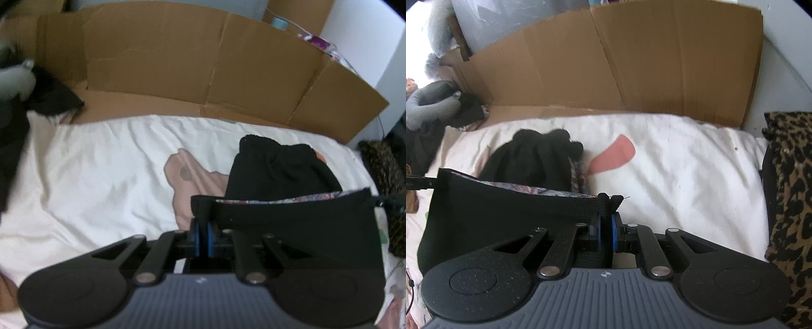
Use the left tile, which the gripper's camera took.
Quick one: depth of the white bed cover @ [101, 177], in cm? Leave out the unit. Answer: 21.2
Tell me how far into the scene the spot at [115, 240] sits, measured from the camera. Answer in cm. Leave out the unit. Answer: 17.0
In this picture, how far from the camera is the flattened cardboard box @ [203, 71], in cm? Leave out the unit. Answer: 33.9
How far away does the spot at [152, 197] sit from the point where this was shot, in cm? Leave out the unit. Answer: 21.6
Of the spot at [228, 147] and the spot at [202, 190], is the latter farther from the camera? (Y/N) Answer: N
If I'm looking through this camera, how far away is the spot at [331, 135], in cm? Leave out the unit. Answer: 41.8
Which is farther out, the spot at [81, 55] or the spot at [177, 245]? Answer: spot at [81, 55]
